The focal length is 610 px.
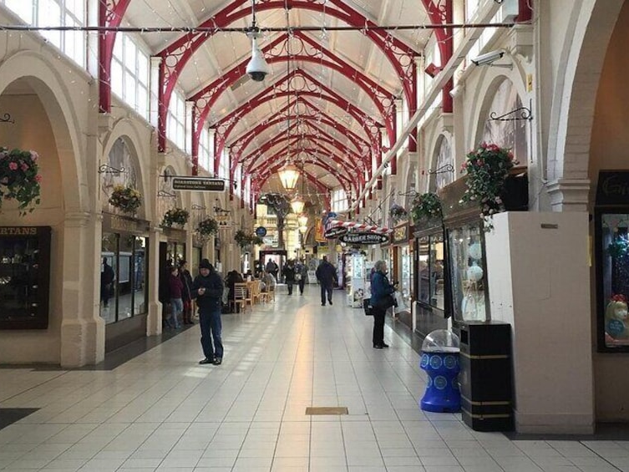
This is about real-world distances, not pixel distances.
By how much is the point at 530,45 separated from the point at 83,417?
5.79 m

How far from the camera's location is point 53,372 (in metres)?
8.41

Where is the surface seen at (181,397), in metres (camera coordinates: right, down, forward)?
(-1.47, 1.78, 6.78)

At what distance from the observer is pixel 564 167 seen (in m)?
5.63

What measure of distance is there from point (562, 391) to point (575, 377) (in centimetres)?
16

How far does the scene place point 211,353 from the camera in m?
8.93

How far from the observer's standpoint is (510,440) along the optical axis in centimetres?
504

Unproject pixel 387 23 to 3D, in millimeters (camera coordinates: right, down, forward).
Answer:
(1676, -4889, 14044)

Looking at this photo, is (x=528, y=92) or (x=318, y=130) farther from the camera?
(x=318, y=130)

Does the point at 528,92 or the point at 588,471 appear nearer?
the point at 588,471

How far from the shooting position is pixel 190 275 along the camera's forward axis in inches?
585

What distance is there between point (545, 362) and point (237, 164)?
898 inches

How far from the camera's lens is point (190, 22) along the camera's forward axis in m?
13.7

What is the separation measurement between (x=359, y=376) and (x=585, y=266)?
357cm

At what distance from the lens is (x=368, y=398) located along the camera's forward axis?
6.69 meters

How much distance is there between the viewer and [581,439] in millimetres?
5091

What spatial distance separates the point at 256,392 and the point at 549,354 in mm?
3330

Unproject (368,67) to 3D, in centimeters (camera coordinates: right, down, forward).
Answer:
(155, -481, 1737)

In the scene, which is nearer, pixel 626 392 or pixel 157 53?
pixel 626 392

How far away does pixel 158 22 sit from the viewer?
1256 cm

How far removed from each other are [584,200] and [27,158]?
560cm

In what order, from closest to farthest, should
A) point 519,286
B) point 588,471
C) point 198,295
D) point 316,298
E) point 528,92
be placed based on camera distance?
point 588,471
point 519,286
point 528,92
point 198,295
point 316,298

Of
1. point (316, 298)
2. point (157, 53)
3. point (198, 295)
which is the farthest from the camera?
point (316, 298)
